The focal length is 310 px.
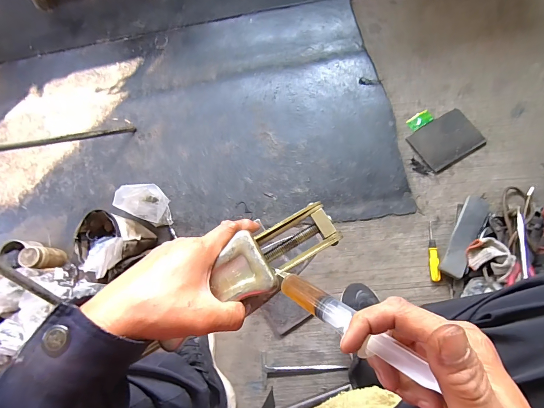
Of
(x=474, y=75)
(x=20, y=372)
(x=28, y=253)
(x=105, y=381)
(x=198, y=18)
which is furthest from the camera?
(x=198, y=18)

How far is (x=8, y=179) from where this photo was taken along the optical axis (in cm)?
76.8

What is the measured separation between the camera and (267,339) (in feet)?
2.140

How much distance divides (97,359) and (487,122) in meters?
0.870

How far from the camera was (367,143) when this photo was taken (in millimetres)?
748

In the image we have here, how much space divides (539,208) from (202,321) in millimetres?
769

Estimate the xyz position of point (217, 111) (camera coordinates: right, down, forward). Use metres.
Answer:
(-0.136, -0.230, 0.779)

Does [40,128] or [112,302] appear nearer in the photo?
[112,302]

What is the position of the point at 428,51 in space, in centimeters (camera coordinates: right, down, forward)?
(38.8, -37.7, 78.5)

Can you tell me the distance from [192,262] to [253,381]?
1.585 ft

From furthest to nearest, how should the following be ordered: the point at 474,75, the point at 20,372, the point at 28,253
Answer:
the point at 474,75 → the point at 28,253 → the point at 20,372

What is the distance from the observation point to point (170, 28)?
843 millimetres

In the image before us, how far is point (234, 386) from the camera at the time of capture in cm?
62.5

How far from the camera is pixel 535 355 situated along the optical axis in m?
0.245

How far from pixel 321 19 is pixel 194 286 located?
806 millimetres

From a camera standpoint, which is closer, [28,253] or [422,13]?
[28,253]

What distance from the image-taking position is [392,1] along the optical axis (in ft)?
2.666

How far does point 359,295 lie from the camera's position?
2.111ft

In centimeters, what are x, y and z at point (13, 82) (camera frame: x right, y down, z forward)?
(-69.5, -32.5, 83.7)

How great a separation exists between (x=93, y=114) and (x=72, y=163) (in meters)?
0.138

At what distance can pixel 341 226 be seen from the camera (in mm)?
714

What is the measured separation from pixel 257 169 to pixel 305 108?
0.640 ft

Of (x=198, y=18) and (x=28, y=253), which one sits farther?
(x=198, y=18)
